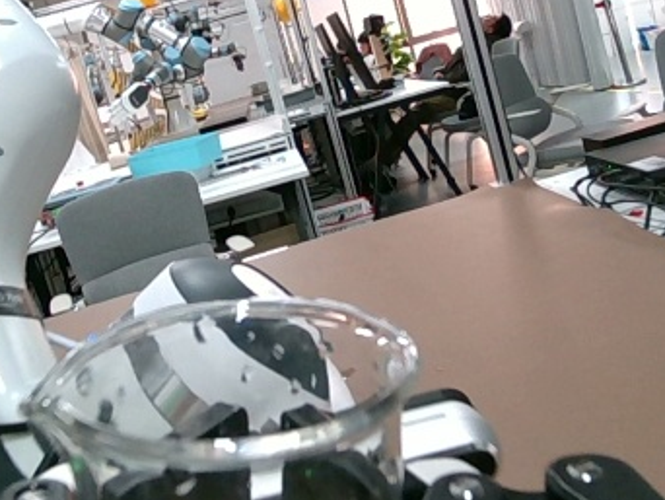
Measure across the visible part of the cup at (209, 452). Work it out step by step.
Actual size ~ 4.9 cm
Edge pixels: (63, 452), (399, 452)
Size in pixels = 399 - 63 = 336 px
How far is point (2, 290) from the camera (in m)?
0.431
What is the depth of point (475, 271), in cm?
105.5
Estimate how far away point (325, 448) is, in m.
0.104
